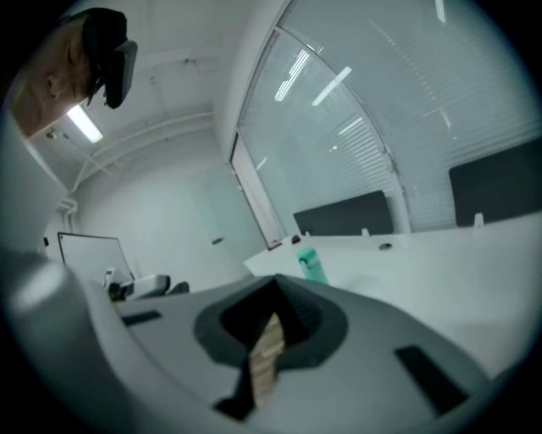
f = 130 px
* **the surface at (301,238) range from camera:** 120 centimetres
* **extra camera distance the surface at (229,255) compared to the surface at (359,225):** 154 centimetres
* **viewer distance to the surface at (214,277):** 220 centimetres
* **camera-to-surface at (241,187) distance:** 243 centimetres
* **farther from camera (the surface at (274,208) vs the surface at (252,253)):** the surface at (252,253)
